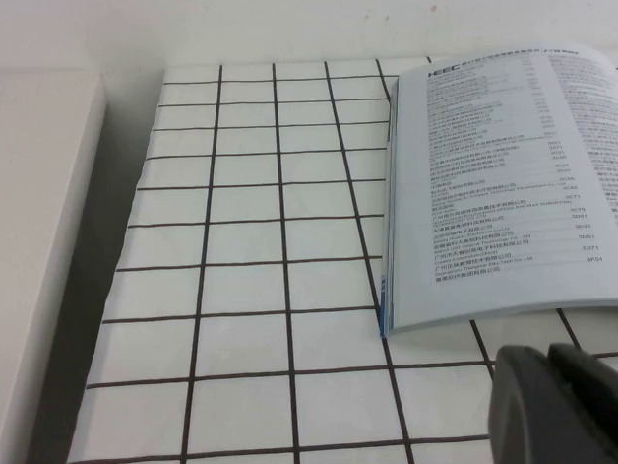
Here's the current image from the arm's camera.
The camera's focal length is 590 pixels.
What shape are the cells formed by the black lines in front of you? Rectangular, roughly square
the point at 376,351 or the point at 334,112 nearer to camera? The point at 376,351
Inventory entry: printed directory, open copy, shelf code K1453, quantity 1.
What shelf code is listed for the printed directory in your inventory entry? K1453
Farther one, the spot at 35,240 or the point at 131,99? The point at 131,99
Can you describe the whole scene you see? An open book with printed pages lies at the right on a white surface with a black grid. A white raised edge runs along the left side, and part of a dark gripper shows in the lower right corner. The rest of the grid is empty.
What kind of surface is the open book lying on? It is lying on a white surface marked with a grid of black lines.
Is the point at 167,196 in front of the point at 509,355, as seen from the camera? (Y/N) N
